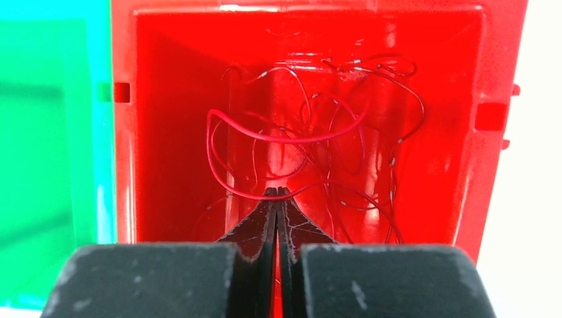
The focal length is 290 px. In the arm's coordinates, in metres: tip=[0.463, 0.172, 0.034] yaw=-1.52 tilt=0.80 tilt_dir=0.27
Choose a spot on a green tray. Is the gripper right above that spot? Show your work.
Green tray: pixel (57, 144)
Where the gripper would land: (283, 186)
Gap right in the picture ≈ -0.153 m
Gap up in the picture ≈ 0.023 m
Picture right, in the arm's axes = (cos(yaw), sin(yaw)) = (cos(-1.52), sin(-1.52)) = (0.051, -0.999)
Picture up, in the arm's axes = (-sin(yaw), cos(yaw)) = (0.999, 0.051)
Move = gap right × picture right + gap up × picture up = -0.153 × (0.051, -0.999) + 0.023 × (0.999, 0.051) = (0.015, 0.154) m
Target = tip + move = (0.463, 0.172) + (0.015, 0.154) = (0.478, 0.326) m
Length of the move = √(0.015² + 0.154²) = 0.155 m
Lined up (within 0.02 m)? 0.155 ≥ 0.02, so no
